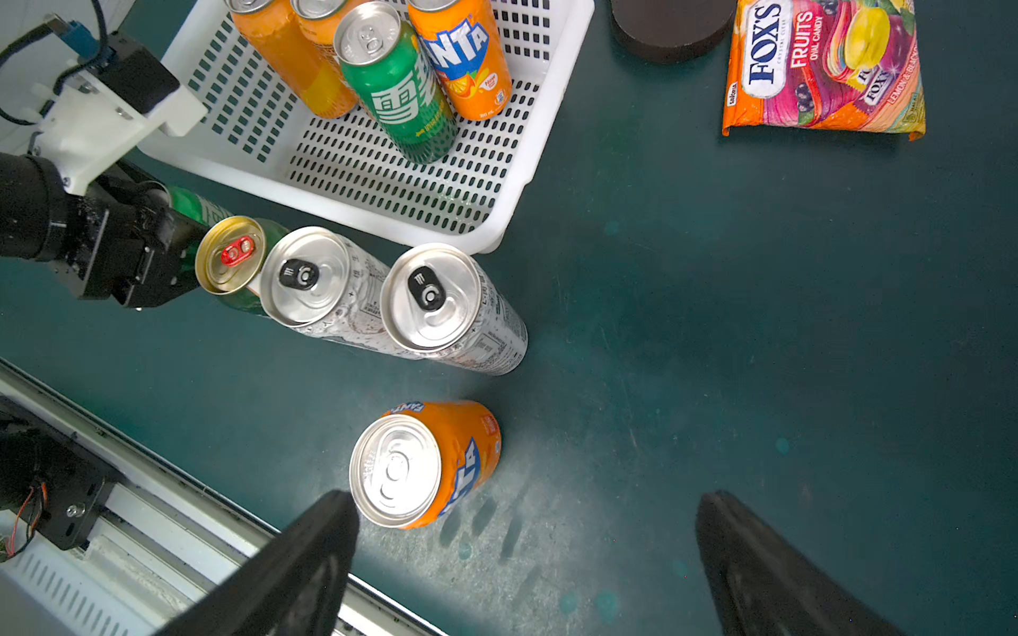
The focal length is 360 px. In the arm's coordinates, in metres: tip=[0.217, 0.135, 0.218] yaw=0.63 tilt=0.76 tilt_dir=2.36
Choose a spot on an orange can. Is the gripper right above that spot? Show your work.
Orange can: pixel (429, 449)
Spot straight below the gripper: (558, 455)
Gap right in the image ≈ -0.064 m
Gap up in the image ≈ 0.009 m
Image right, in the arm's axes = (cos(yaw), sin(yaw)) = (cos(0.63), sin(0.63)) = (0.808, 0.589)
Image up, in the arm's axes = (-sin(yaw), cos(yaw)) = (-0.589, 0.808)
Move = gap right × image right + gap up × image up = -0.064 × (0.808, 0.589) + 0.009 × (-0.589, 0.808) = (-0.057, -0.030) m
New position = tip + move = (0.217, 0.135) + (-0.057, -0.030) = (0.160, 0.105) m
Length of the move = √((-0.057)² + (-0.030)²) = 0.064 m
Lined up (within 0.02 m)? 0.064 ≥ 0.02, so no
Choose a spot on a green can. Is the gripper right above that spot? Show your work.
Green can: pixel (383, 60)
Spot straight below the gripper: (558, 455)
Gap right in the image ≈ -0.116 m
Gap up in the image ≈ 0.262 m
Image right, in the arm's axes = (cos(yaw), sin(yaw)) = (cos(0.63), sin(0.63)) = (0.808, 0.589)
Image up, in the arm's axes = (-sin(yaw), cos(yaw)) = (-0.589, 0.808)
Move = gap right × image right + gap up × image up = -0.116 × (0.808, 0.589) + 0.262 × (-0.589, 0.808) = (-0.248, 0.143) m
New position = tip + move = (0.217, 0.135) + (-0.248, 0.143) = (-0.031, 0.278) m
Length of the move = √((-0.248)² + 0.143²) = 0.286 m
Lined up (within 0.02 m)? 0.286 ≥ 0.02, so no
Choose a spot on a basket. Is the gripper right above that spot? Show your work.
Basket: pixel (330, 168)
Spot straight below the gripper: (558, 455)
Gap right in the image ≈ -0.243 m
Gap up in the image ≈ 0.274 m
Image right, in the arm's axes = (cos(yaw), sin(yaw)) = (cos(0.63), sin(0.63)) = (0.808, 0.589)
Image up, in the arm's axes = (-sin(yaw), cos(yaw)) = (-0.589, 0.808)
Move = gap right × image right + gap up × image up = -0.243 × (0.808, 0.589) + 0.274 × (-0.589, 0.808) = (-0.358, 0.078) m
New position = tip + move = (0.217, 0.135) + (-0.358, 0.078) = (-0.141, 0.213) m
Length of the move = √((-0.358)² + 0.078²) = 0.366 m
Lined up (within 0.02 m)? 0.366 ≥ 0.02, so no
